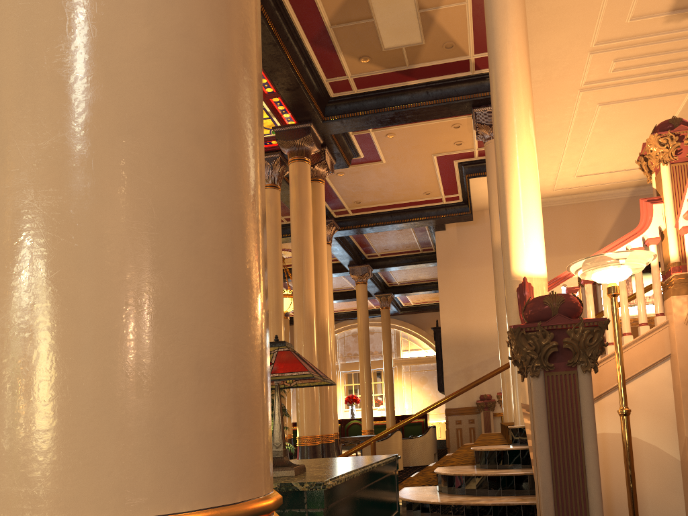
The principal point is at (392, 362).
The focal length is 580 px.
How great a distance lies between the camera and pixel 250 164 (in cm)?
69

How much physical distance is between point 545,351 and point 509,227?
224cm

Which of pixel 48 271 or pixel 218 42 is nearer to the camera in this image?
pixel 48 271

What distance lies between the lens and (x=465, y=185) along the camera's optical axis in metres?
12.8

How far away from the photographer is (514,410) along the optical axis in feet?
15.5

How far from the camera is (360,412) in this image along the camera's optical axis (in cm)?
2635

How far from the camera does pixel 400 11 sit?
740 centimetres

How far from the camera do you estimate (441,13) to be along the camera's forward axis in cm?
747

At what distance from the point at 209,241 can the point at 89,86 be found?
0.18m

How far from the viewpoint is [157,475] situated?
545 mm

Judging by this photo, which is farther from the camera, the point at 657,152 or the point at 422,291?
the point at 422,291

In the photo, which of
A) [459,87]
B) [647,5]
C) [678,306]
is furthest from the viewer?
[459,87]

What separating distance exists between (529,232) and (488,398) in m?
9.60

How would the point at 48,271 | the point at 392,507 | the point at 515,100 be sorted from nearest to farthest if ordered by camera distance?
the point at 48,271 → the point at 392,507 → the point at 515,100

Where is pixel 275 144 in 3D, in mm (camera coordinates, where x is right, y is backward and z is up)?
(-2123, -10578, 3935)

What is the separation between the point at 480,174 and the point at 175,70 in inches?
470

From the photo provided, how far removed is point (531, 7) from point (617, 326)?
19.0ft

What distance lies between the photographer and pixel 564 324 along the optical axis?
278cm

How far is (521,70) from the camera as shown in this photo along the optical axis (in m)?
4.88

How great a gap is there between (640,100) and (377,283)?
11.6 m

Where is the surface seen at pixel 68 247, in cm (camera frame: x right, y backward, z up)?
(-30, -54, 11)

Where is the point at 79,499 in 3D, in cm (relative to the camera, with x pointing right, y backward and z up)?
(-27, -52, -12)
